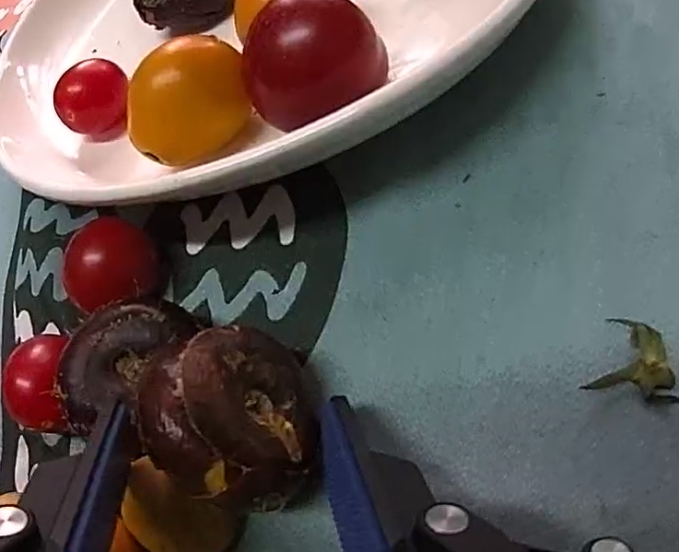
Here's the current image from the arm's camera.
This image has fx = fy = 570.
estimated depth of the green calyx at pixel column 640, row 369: 108 millimetres.
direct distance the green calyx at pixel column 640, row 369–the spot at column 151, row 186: 123 millimetres.
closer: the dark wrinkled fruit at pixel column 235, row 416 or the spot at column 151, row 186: The dark wrinkled fruit at pixel column 235, row 416.
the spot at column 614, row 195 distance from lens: 129 millimetres.
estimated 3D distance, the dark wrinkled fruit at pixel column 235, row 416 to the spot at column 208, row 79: 94 millimetres.
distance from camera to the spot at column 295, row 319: 148 millimetres.
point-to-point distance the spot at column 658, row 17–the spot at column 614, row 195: 70 millimetres.
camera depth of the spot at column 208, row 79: 149 millimetres.
